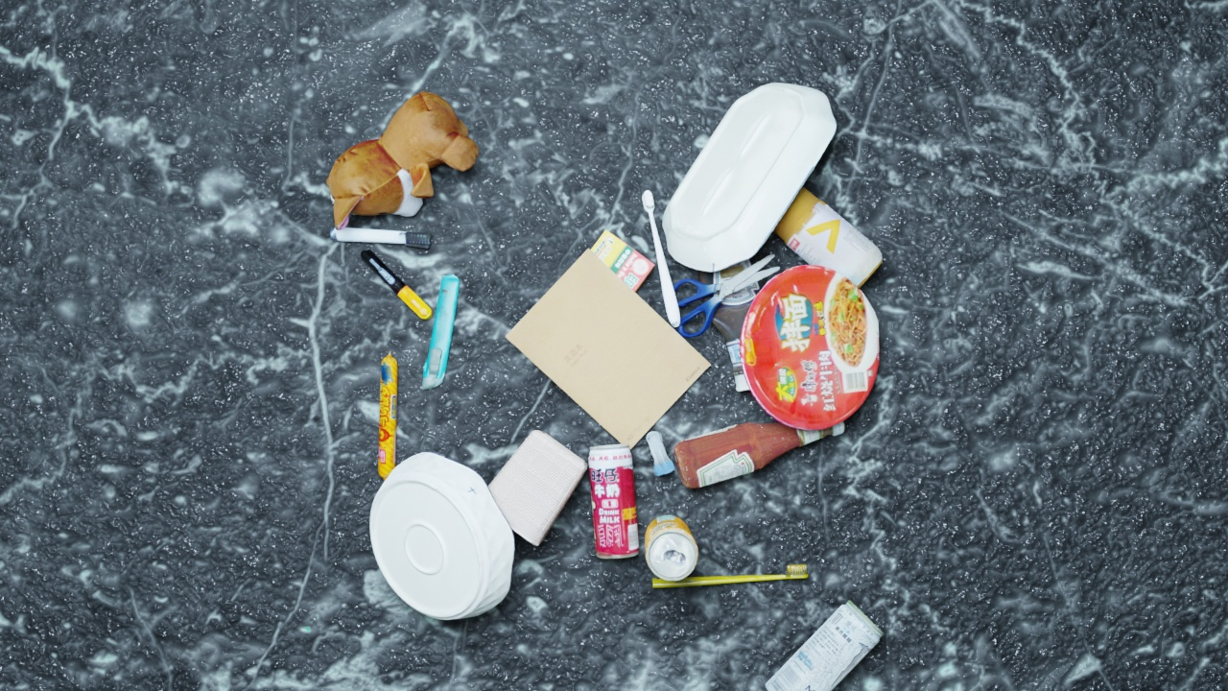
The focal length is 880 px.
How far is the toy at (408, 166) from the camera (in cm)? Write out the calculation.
Edge pixels: (335, 226), (462, 121)
Physical span across the view ≈ 20.4 cm
Span in the image = sqrt((462 - 335)^2 + (226 - 121)^2) = 165 px
Distance from the camera = focal length * physical span / span in the image = 880 * 20.4 / 165 = 108.8 cm
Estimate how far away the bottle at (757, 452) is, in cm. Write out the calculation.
Edge pixels: (677, 471), (842, 422)
Physical span across the view ≈ 20.9 cm
Span in the image = sqrt((842 - 677)^2 + (471 - 422)^2) = 172 px
Distance from the camera = focal length * physical span / span in the image = 880 * 20.9 / 172 = 106.9 cm
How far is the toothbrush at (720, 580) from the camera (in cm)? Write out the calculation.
Edge pixels: (652, 582), (807, 571)
Physical span across the view ≈ 19.1 cm
Span in the image = sqrt((807 - 652)^2 + (582 - 571)^2) = 155 px
Distance from the camera = focal length * physical span / span in the image = 880 * 19.1 / 155 = 108.4 cm
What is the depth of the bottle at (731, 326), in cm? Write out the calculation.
Edge pixels: (720, 270), (748, 390)
Physical span across the view ≈ 15.2 cm
Span in the image = sqrt((748 - 720)^2 + (390 - 270)^2) = 123 px
Distance from the camera = focal length * physical span / span in the image = 880 * 15.2 / 123 = 108.7 cm
